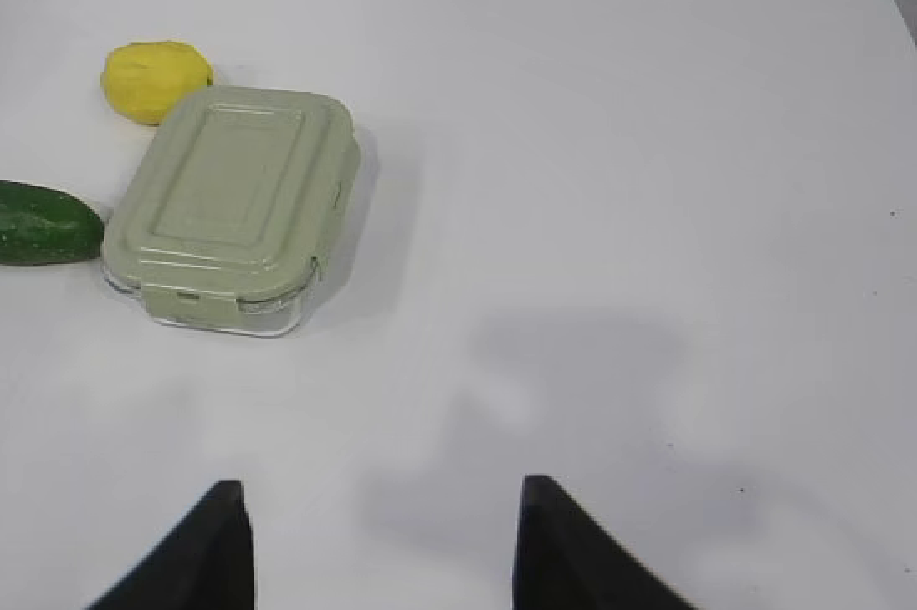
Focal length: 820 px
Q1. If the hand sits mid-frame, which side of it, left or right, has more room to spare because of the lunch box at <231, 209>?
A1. right

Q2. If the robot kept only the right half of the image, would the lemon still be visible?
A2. no

